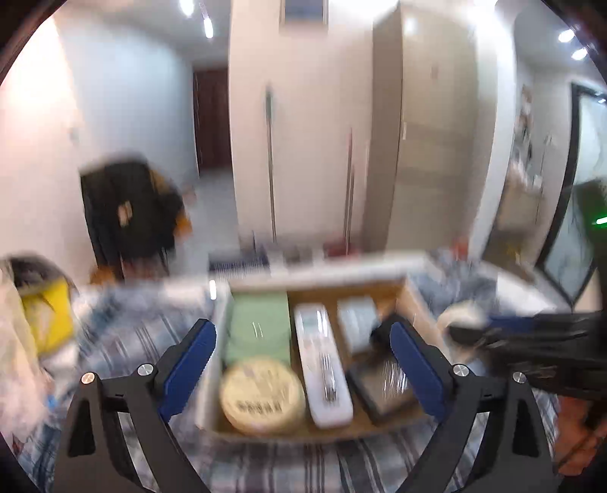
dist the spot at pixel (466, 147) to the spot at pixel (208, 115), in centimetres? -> 393.7cm
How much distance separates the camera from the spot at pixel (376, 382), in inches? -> 8.2in
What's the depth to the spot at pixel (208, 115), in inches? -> 130.0in
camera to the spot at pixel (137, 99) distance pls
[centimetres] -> 162.2cm
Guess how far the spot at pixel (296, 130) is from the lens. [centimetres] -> 135.6cm
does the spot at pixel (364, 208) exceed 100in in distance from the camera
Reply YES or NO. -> NO
